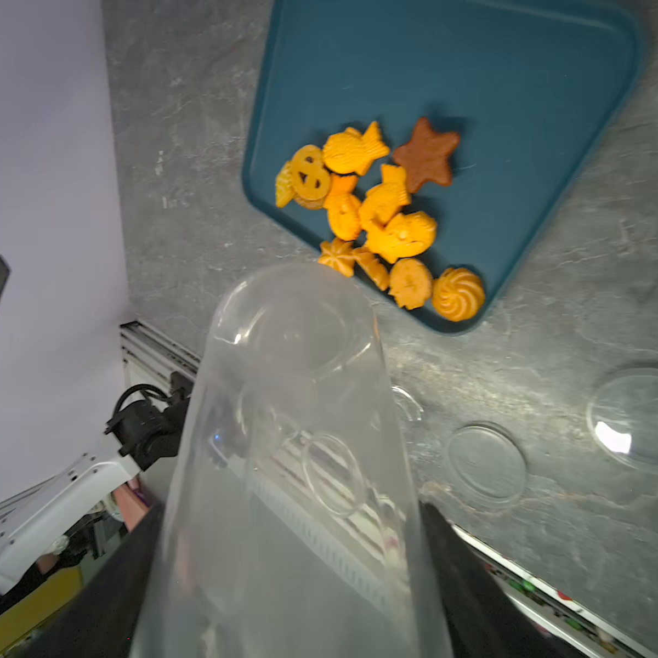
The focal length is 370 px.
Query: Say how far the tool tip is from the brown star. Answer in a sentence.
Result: The gap between the jaw tips and the brown star is about 280 mm.
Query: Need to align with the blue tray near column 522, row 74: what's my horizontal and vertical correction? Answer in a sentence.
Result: Lining up the fingers on the blue tray means moving them 159 mm right and 116 mm up.
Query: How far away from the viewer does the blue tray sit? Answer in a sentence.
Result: From where the picture was taken, the blue tray is about 251 mm away.
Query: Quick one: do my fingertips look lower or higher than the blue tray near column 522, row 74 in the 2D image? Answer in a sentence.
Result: The fingertips are lower in the 2D image.
